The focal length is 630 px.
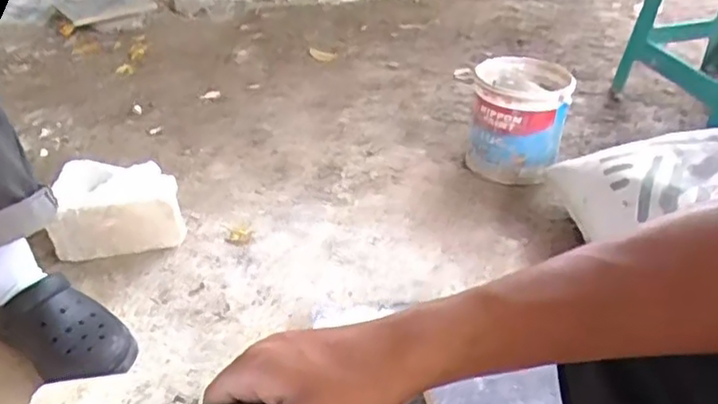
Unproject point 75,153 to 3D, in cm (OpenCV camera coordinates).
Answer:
(-55.7, -9.6, 124.4)

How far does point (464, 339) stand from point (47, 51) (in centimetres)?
162.7

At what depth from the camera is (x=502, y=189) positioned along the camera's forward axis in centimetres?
115.3

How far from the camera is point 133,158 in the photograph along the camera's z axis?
4.032ft

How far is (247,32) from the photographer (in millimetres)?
1690

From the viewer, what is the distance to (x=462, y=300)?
331 millimetres

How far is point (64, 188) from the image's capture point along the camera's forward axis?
0.994m

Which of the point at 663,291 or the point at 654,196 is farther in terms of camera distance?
the point at 654,196

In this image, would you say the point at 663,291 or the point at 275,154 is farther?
the point at 275,154

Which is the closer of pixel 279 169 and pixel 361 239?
pixel 361 239

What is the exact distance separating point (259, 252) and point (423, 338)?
2.349 ft

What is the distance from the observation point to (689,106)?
58.83 inches

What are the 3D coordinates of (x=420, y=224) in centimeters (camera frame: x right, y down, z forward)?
(10.5, 3.9, 108.1)

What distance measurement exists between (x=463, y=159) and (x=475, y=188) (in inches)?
2.78

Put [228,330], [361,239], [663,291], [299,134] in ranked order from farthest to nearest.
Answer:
[299,134] > [361,239] > [228,330] > [663,291]

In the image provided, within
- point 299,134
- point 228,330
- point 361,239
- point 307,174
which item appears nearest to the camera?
point 228,330

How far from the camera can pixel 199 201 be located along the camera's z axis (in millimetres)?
1107

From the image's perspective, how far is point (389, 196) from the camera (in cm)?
116.1

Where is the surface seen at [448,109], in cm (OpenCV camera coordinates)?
(19.9, -20.6, 141.0)

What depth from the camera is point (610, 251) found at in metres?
0.342

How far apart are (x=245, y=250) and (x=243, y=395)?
691 mm

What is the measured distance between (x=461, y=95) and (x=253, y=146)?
502mm

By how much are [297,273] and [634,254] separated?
690 mm
